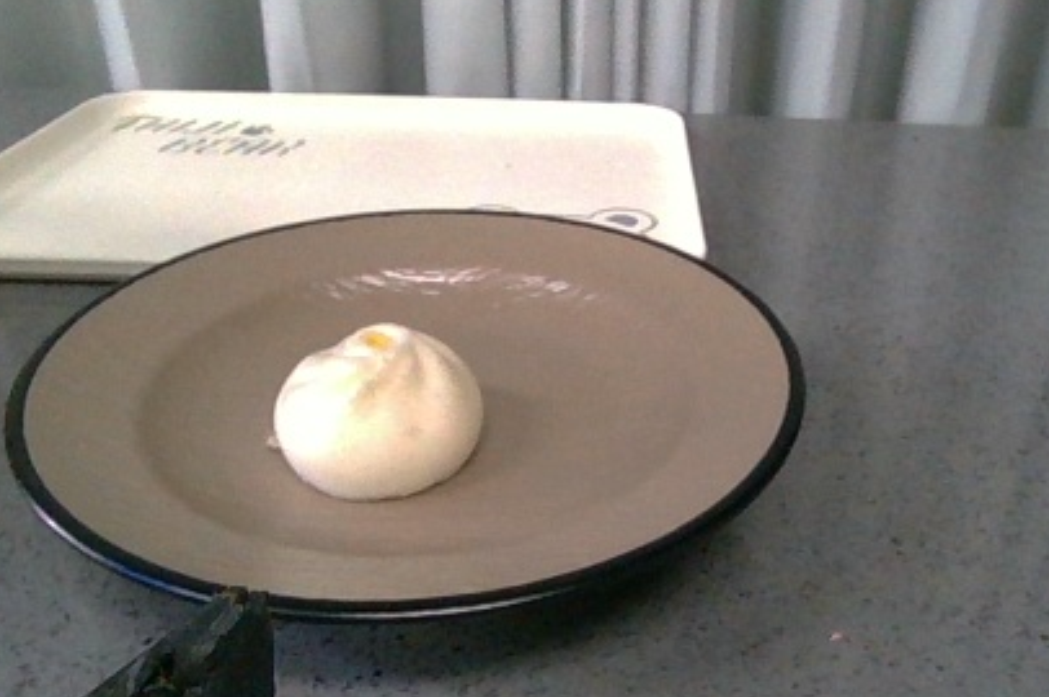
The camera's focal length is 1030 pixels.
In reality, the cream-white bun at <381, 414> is 5.5 centimetres wide.
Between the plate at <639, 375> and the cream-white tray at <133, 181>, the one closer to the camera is the plate.
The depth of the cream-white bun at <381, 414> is 27.4 centimetres.
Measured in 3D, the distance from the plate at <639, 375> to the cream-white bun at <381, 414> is 9.8 centimetres.
